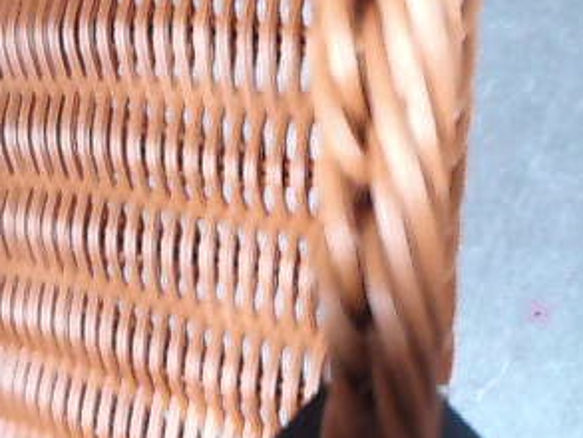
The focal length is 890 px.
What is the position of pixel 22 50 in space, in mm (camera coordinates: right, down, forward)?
(-79, -50, 277)

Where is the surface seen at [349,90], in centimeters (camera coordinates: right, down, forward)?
(0.8, -1.7, 12.0)

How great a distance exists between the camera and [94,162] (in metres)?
0.266

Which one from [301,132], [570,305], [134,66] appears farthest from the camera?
[570,305]

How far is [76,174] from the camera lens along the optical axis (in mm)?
270

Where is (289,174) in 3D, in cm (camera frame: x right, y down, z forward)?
(0.0, -1.1, 21.9)

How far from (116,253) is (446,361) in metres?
0.157

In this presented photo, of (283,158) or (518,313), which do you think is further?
(518,313)

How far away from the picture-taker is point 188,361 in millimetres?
247

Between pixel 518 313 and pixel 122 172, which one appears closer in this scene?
pixel 122 172

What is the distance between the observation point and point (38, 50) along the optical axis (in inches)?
10.78

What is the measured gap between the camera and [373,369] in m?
0.122

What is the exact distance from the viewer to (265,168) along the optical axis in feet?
0.735

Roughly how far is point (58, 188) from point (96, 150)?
0.019m

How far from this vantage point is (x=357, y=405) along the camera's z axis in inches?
4.87

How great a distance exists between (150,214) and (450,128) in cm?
14.9

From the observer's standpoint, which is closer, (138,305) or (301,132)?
(301,132)

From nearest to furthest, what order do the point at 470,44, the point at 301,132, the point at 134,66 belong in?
the point at 470,44 < the point at 301,132 < the point at 134,66

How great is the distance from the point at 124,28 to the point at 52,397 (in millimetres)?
113

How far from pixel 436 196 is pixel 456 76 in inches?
0.63

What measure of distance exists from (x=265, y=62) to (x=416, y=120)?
0.109m

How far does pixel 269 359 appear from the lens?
0.227 meters

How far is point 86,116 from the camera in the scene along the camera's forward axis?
10.46 inches
